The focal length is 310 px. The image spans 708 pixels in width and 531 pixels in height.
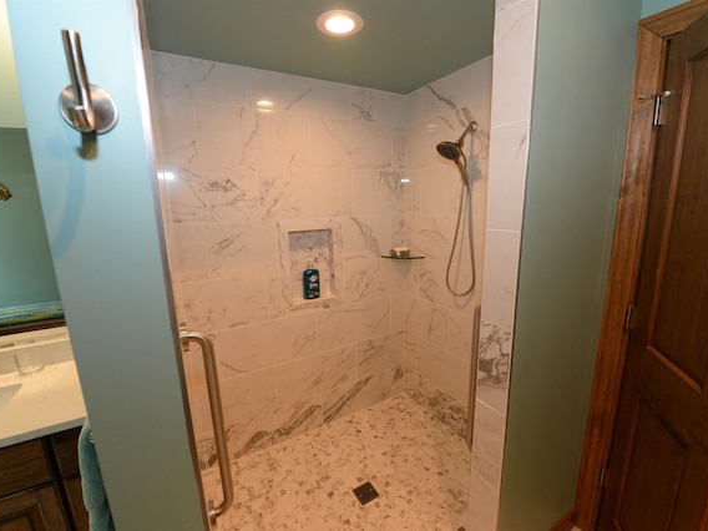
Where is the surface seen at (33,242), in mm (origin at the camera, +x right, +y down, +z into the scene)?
(-1347, -97, 1340)

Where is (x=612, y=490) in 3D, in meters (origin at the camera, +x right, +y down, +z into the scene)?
(1.08, 0.94, 1.27)

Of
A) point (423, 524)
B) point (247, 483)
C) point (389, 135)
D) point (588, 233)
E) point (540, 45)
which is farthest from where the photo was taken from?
point (389, 135)

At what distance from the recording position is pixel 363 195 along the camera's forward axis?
2.01 meters

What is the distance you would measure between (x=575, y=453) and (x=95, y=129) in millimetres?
1918

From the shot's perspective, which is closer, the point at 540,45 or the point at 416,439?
the point at 540,45

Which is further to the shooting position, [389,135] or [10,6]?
[389,135]

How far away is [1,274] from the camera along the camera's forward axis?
4.32 ft

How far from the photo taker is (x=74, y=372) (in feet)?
4.33

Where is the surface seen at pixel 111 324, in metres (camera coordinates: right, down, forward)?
(-0.42, 0.10, 0.54)

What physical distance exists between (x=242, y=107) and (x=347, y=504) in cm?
210

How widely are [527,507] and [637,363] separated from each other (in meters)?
0.70

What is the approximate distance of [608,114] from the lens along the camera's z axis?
104cm

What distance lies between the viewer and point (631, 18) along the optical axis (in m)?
1.02

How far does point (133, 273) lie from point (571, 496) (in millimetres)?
1926

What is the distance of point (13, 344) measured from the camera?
132 centimetres

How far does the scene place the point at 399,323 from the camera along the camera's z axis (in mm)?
2320

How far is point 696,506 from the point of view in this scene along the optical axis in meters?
0.84

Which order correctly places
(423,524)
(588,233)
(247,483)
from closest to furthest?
(588,233), (423,524), (247,483)

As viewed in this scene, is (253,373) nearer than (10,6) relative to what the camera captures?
No

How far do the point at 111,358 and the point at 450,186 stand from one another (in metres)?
1.76

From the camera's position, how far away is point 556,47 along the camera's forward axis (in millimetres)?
851

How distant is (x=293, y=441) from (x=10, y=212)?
1.83 meters
